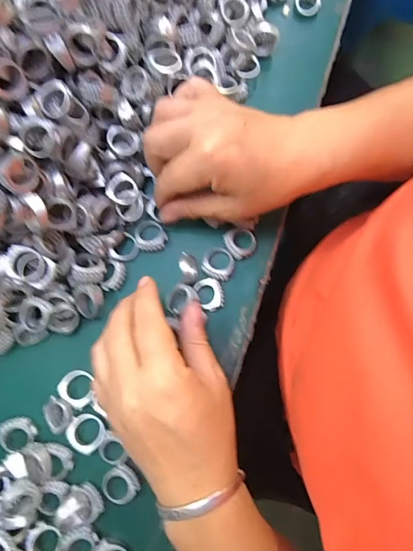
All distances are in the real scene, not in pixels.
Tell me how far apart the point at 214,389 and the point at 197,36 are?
10.45 inches

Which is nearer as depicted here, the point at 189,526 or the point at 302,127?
the point at 189,526

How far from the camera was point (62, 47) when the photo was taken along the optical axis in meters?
0.260

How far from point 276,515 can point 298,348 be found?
236 millimetres

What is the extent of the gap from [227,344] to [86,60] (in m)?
0.230

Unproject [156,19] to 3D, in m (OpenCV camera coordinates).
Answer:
(-0.039, -0.200, 0.306)

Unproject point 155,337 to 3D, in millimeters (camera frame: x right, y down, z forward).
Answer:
(-30, 37, 230)

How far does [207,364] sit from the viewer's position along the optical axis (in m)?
0.252

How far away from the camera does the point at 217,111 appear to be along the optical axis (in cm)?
25.3

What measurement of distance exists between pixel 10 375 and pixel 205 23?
0.325 metres

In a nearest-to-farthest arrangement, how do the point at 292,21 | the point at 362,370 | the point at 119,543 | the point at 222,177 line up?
the point at 362,370 < the point at 222,177 < the point at 119,543 < the point at 292,21

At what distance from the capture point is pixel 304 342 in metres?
0.280

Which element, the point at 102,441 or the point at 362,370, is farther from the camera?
the point at 102,441

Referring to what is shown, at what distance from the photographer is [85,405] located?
284mm

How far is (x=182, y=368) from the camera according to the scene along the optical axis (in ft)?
0.742

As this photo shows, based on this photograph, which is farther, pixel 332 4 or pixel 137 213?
pixel 332 4

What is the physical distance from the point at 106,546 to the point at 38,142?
27.6 centimetres

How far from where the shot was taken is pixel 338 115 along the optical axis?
27.5 cm

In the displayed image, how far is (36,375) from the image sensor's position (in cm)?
29.8

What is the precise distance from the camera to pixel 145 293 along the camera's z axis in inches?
9.95

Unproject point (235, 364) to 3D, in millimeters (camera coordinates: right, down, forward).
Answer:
(22, 67, 297)

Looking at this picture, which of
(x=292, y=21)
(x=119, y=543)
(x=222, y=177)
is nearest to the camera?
(x=222, y=177)

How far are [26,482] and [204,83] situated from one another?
295 millimetres
